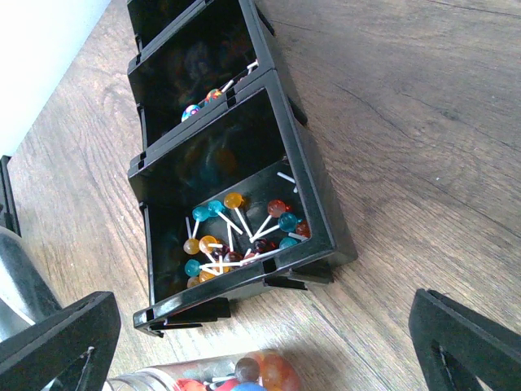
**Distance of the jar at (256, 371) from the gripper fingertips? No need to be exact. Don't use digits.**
five inches

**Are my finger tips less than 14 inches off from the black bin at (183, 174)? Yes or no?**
yes

